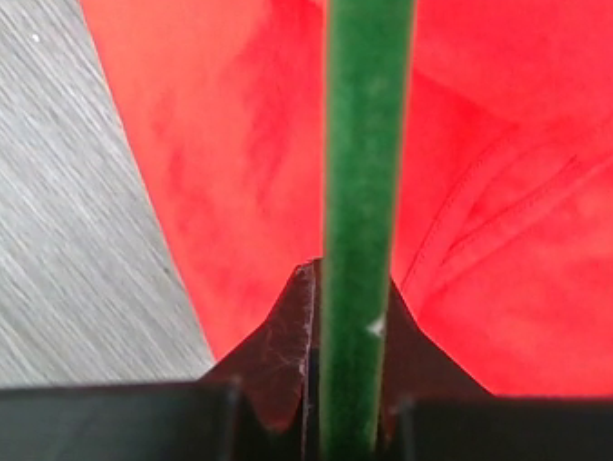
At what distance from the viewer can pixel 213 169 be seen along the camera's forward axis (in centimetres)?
25.5

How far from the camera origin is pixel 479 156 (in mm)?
251

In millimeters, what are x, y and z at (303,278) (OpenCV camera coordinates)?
(0, 9, 136)

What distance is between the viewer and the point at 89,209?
0.888ft

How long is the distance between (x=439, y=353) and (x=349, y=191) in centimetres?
5.0

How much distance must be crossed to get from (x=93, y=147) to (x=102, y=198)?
19 mm

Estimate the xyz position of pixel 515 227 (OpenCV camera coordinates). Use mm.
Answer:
(77, -1, 257)

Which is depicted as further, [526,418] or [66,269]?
[66,269]

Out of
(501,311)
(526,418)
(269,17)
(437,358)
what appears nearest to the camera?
(526,418)

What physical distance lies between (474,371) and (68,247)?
16.1 cm

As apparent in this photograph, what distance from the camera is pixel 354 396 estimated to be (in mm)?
64

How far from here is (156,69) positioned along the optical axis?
250mm

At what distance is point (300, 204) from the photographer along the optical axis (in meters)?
0.254

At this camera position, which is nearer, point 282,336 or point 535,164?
point 282,336

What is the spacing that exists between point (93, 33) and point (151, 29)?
2.2 cm

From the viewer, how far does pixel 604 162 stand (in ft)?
0.835

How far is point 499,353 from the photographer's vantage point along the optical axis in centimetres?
27.0

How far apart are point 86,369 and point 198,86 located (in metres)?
0.120

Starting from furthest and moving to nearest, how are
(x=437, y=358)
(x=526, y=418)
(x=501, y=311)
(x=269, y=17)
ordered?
(x=501, y=311), (x=269, y=17), (x=437, y=358), (x=526, y=418)

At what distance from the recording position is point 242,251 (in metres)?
0.259

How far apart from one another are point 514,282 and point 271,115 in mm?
110

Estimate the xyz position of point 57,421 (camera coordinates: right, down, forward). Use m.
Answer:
(-0.012, 0.009, 0.035)

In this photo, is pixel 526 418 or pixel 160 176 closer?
pixel 526 418
